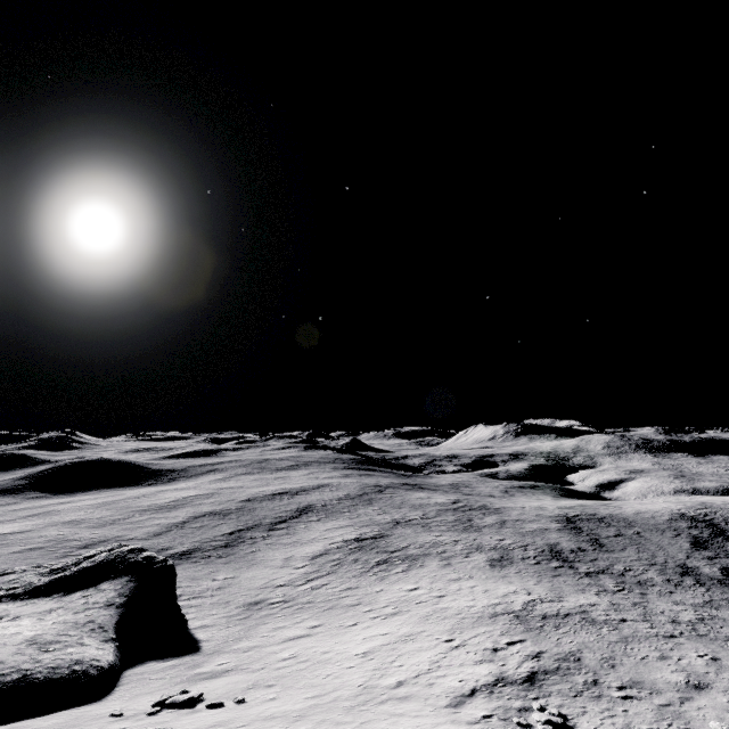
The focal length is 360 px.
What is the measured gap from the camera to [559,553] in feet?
135

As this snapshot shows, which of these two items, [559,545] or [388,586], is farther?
[559,545]

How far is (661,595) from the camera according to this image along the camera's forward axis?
30.7 m

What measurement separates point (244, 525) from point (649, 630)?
5354 centimetres

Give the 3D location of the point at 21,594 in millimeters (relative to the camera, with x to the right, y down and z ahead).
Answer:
(-27265, 18222, 28938)

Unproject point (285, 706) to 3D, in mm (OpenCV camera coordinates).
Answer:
(-3243, 14020, 14930)

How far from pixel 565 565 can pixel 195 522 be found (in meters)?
56.4

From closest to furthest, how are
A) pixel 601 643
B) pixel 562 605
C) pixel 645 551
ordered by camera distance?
pixel 601 643
pixel 562 605
pixel 645 551

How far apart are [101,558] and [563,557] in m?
46.0

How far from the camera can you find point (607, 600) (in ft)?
92.3

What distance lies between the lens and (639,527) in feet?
167

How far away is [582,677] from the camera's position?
16.8m

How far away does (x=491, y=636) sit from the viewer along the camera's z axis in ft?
69.4

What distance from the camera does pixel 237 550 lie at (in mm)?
48500

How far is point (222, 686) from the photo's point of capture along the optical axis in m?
17.5

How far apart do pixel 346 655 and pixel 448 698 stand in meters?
6.97

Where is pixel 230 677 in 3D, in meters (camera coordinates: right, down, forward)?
(-6.82, 15.94, 18.58)

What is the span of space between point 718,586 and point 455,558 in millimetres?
23293

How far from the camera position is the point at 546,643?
2020 centimetres

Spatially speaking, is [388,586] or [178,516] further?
[178,516]

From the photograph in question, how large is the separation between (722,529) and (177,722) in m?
67.4

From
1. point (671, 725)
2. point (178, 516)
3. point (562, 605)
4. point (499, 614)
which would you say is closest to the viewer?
point (671, 725)

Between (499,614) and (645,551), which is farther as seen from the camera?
(645,551)
